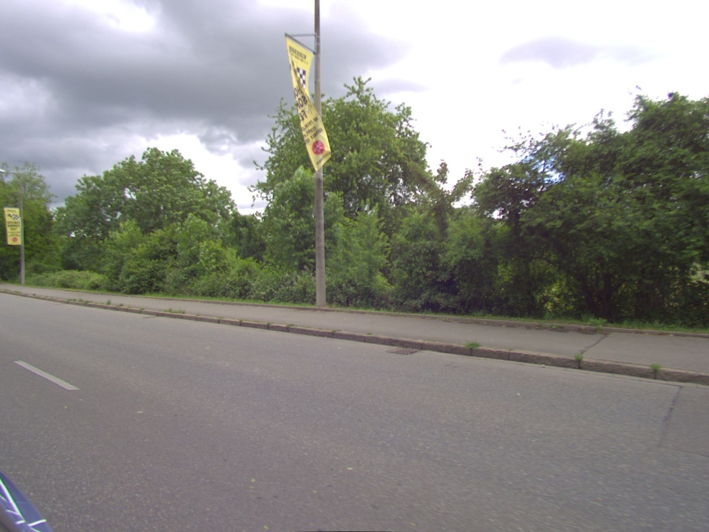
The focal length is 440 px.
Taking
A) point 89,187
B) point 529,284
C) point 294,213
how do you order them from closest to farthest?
point 529,284 < point 294,213 < point 89,187

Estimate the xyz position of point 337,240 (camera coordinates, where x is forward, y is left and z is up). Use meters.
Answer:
(15.97, 0.61, 0.87)

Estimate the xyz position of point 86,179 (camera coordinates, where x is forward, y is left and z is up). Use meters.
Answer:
(49.84, 30.32, 9.47)

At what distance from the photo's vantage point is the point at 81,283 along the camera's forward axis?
32.8 meters

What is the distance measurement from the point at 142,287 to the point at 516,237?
66.7 feet

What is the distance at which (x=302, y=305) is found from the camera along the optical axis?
14478mm

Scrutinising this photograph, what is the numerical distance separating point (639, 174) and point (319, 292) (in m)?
8.56

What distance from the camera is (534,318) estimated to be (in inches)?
401

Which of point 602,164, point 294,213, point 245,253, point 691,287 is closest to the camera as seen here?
point 691,287

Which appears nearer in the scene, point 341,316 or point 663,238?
point 663,238

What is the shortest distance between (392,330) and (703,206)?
6024mm

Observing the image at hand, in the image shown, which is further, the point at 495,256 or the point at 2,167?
the point at 2,167

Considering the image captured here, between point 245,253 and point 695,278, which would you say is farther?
point 245,253

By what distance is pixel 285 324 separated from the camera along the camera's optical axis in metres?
10.9

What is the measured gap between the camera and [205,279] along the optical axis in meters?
18.8

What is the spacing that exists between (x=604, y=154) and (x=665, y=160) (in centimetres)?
134

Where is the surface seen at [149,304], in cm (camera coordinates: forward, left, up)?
(1851, 862, -158)

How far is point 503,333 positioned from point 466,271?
268cm

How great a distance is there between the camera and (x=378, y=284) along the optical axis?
49.2 feet

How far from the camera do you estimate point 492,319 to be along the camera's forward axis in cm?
982

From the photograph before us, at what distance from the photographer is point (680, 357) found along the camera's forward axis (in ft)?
19.9

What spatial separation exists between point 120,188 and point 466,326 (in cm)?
4557

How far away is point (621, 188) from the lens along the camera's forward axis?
9142mm
